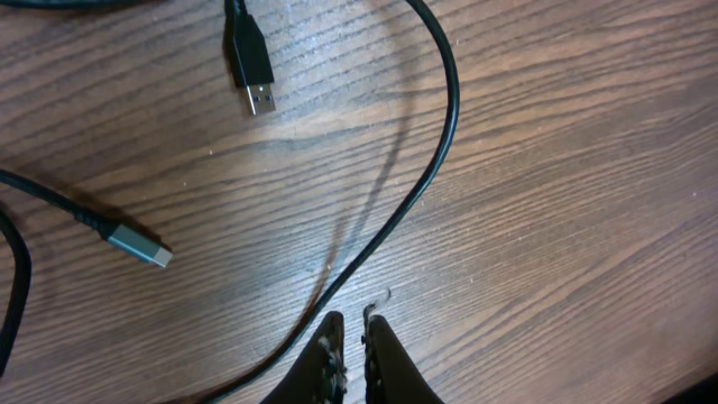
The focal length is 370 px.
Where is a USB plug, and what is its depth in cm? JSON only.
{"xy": [248, 55], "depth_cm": 15.4}
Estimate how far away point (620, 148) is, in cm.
24.2
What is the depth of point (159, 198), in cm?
17.0
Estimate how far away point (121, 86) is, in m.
0.153
